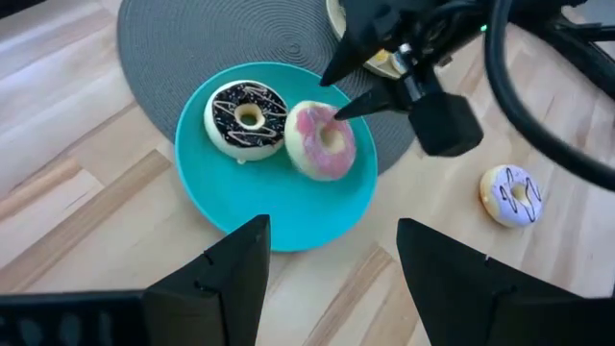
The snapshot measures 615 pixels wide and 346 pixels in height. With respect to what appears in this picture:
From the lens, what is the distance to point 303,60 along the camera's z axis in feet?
1.257

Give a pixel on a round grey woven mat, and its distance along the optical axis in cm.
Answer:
(164, 48), 32.0 cm

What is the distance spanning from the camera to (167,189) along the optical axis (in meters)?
0.270

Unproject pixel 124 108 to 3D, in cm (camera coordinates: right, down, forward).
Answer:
(-17.0, -6.3, 28.2)

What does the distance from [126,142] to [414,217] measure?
0.989ft

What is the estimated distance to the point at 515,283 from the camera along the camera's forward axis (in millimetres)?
63

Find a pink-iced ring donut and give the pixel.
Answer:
(322, 140)

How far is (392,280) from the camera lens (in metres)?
0.314

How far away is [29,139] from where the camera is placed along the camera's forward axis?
24.5 cm

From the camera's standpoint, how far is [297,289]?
0.911ft

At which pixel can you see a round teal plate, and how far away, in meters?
[241,206], 0.280 meters

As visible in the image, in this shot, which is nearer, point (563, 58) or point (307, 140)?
point (307, 140)

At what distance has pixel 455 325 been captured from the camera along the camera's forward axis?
74mm

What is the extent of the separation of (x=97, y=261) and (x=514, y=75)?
2.135ft

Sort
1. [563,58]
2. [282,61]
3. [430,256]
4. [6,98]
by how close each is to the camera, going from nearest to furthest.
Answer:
1. [430,256]
2. [6,98]
3. [282,61]
4. [563,58]

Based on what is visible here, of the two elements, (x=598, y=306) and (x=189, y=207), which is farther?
(x=189, y=207)

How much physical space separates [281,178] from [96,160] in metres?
0.158

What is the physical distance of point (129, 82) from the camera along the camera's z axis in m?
0.293

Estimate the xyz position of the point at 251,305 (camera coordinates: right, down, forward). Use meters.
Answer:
(-0.015, 0.033, 0.081)

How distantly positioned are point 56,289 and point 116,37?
0.776 ft
